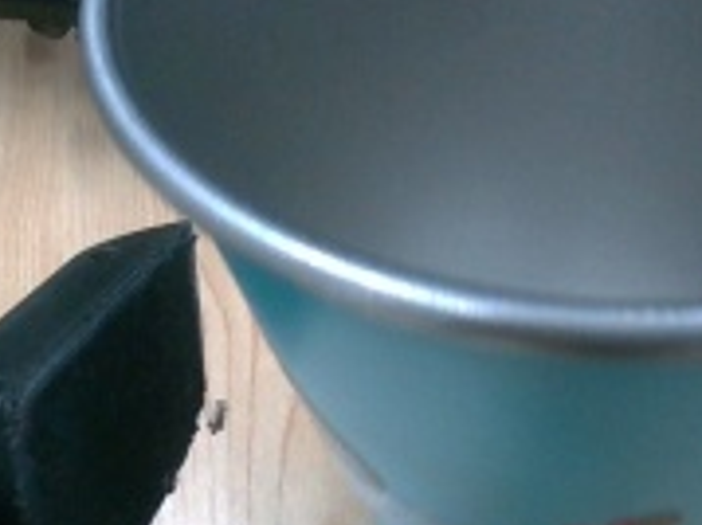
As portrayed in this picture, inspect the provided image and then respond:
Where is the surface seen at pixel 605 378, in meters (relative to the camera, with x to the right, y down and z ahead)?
(0.015, 0.007, 0.049)

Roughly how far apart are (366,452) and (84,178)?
0.164 meters

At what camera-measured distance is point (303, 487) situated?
6.42 inches

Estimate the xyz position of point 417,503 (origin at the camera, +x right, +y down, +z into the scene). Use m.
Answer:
(0.007, 0.024, 0.086)

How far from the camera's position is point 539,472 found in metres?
0.069

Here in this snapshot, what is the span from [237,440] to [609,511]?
0.109m

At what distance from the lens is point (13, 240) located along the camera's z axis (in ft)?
0.710

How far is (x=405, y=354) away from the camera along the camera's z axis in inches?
2.11

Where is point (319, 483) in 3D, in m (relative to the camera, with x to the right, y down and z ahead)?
(-0.005, 0.042, 0.163)

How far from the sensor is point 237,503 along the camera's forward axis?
163 millimetres

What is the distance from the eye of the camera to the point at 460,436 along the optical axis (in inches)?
2.69

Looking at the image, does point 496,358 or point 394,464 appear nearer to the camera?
point 496,358

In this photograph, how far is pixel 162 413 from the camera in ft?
0.280

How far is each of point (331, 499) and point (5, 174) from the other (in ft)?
0.429

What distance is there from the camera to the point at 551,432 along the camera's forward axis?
64 mm

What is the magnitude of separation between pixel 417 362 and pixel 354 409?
0.077ft

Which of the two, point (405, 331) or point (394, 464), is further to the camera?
point (394, 464)

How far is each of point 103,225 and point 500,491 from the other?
0.531 feet

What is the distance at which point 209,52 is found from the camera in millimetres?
85

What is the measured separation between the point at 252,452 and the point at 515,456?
0.109 meters
